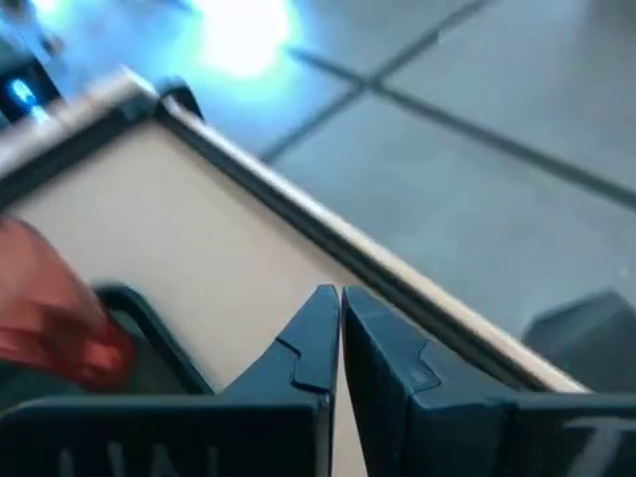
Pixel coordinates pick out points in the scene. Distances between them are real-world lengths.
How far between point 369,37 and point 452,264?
1640mm

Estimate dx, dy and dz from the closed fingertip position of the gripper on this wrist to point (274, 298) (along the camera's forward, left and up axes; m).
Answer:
(0.323, 0.051, -0.042)

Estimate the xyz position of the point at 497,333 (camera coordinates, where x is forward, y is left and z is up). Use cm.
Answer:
(36.2, -14.9, -7.9)

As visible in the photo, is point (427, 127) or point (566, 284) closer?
point (566, 284)

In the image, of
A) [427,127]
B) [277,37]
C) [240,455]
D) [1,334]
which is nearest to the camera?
[240,455]

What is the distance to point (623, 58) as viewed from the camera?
6.412ft

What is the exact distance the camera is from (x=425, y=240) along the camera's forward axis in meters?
1.513

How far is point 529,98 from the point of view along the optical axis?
189.1cm

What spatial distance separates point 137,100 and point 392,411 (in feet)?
2.359

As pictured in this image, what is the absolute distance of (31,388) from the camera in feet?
1.337

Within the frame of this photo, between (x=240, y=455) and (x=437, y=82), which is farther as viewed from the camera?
(x=437, y=82)

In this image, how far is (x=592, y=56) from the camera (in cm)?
199.6

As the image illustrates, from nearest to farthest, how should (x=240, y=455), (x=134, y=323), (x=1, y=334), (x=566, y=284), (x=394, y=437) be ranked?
(x=240, y=455), (x=394, y=437), (x=1, y=334), (x=134, y=323), (x=566, y=284)

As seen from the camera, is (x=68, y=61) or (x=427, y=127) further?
(x=68, y=61)

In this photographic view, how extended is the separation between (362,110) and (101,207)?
5.485 feet

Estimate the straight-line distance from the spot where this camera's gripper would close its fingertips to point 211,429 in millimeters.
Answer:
77

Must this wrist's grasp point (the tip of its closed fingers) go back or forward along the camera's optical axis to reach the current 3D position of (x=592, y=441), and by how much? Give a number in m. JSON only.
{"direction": "back", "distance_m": 0.073}

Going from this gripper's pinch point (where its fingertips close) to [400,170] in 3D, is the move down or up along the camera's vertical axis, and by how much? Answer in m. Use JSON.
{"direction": "up", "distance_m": 0.294}

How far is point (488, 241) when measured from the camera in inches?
57.79

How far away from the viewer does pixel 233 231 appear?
0.497 m

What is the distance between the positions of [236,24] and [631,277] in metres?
2.667

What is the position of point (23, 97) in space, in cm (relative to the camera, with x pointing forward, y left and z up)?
(182.4, 128.9, 61.7)

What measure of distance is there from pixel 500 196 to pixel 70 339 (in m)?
1.530

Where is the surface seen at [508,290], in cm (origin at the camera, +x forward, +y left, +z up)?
(134.6, -58.7, -16.2)

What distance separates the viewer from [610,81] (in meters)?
1.875

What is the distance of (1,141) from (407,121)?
160.1cm

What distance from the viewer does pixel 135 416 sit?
0.111 feet
